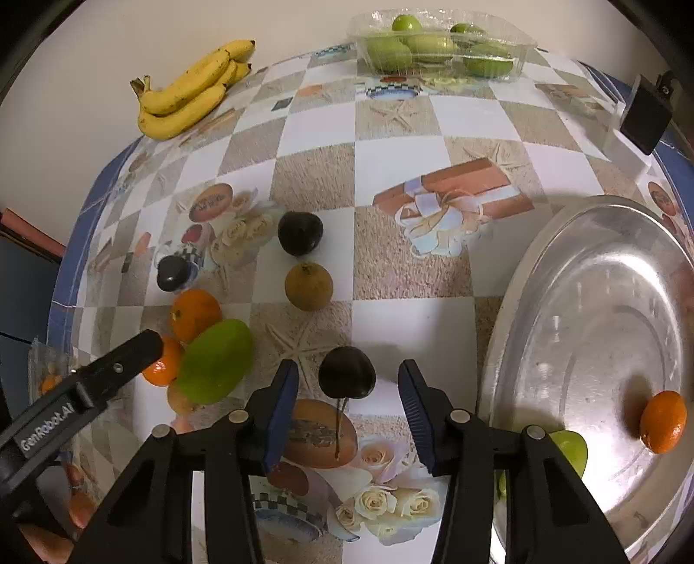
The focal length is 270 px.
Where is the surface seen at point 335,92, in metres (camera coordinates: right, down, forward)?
(-0.011, -0.204, 0.206)

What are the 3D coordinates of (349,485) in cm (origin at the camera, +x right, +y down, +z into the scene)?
(0.2, 10.1, 11.8)

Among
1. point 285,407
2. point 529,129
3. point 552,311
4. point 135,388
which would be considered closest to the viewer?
point 285,407

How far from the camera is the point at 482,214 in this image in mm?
140

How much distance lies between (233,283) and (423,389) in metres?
0.14

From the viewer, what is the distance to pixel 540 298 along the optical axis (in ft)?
0.36

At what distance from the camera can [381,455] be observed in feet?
0.39

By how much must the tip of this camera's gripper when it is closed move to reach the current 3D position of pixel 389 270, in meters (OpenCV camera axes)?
(0.023, -0.052, 0.016)

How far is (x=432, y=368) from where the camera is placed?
0.13 meters

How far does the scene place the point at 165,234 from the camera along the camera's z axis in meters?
0.21

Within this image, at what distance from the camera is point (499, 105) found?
159mm

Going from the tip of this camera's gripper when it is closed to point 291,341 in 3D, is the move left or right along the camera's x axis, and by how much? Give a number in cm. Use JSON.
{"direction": "left", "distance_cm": 3.2}

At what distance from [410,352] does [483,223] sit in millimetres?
87

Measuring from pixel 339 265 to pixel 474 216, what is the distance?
0.285ft

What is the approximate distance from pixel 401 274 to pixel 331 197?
7.2 centimetres

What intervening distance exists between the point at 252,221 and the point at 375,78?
7.70 inches

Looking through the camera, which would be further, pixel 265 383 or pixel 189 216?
pixel 189 216

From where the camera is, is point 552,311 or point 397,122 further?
point 397,122

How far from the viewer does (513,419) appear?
104 millimetres

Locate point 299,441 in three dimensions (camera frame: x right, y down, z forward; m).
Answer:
(-0.026, 0.080, 0.132)

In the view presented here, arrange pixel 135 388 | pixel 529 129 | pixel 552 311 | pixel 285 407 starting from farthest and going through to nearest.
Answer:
pixel 135 388
pixel 529 129
pixel 552 311
pixel 285 407

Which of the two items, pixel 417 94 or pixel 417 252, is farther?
pixel 417 94

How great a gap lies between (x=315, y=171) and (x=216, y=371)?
149 millimetres

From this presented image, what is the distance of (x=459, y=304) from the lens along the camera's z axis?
131 mm

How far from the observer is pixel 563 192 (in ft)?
0.42

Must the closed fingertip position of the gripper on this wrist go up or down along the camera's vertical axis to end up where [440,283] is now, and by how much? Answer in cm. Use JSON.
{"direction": "up", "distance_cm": 4.5}

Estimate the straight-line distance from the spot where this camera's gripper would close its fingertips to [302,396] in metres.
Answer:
0.03
